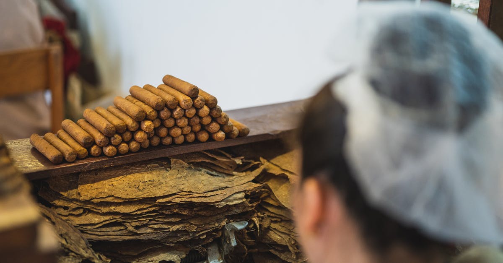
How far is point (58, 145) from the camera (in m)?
1.99
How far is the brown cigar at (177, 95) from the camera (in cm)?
205.3
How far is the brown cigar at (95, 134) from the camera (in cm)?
201.4
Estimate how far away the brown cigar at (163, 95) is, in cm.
203.3
